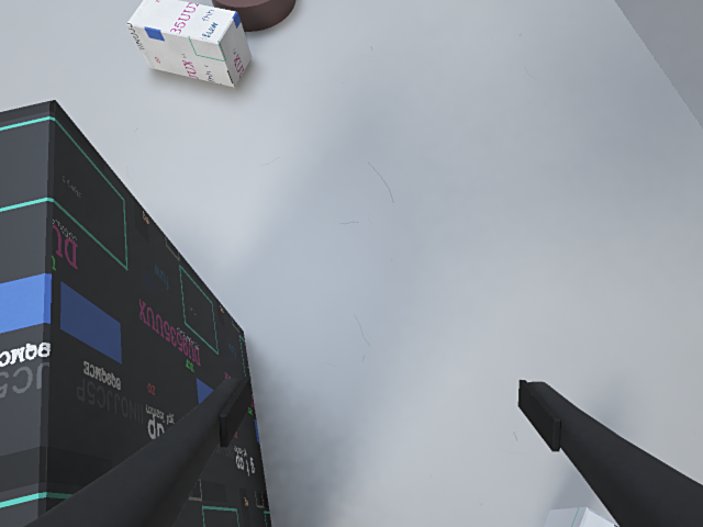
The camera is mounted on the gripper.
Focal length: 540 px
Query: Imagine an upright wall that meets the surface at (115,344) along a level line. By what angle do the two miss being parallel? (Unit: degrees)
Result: 0 deg
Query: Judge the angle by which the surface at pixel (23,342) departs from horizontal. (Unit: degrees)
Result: 0 deg
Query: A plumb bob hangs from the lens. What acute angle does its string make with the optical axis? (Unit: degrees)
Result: 26 deg
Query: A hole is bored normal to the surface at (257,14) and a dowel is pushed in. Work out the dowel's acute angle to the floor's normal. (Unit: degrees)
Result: 90 deg
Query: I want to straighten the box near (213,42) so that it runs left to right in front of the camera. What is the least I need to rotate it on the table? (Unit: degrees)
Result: 20 deg
